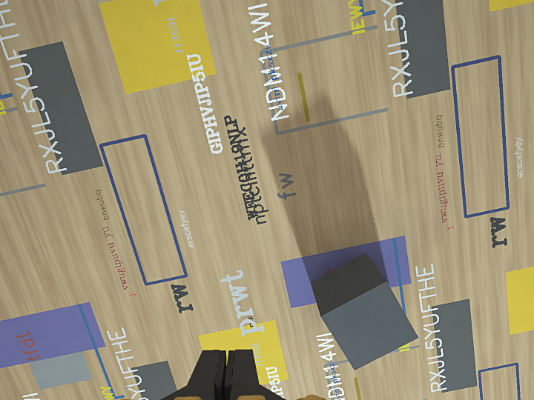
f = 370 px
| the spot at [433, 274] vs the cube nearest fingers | cube |
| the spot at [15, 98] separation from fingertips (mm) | 164 |
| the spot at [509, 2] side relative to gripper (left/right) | right |
